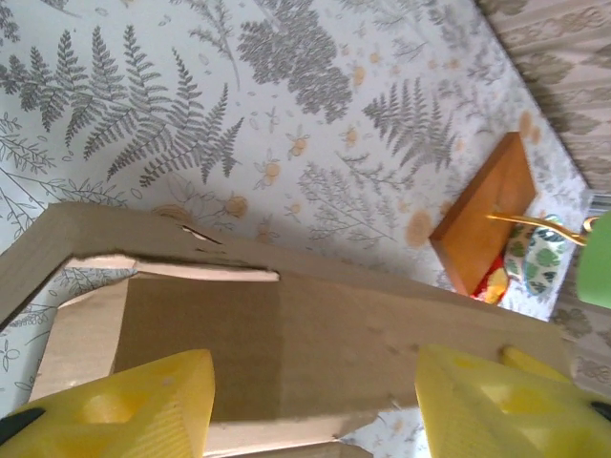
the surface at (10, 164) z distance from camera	22.0 centimeters
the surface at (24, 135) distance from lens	22.1 centimeters
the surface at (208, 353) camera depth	9.1 centimeters
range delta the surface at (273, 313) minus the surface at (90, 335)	-13.2 centimeters
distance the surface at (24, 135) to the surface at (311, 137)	21.2 centimeters
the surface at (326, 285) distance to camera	14.3 centimeters
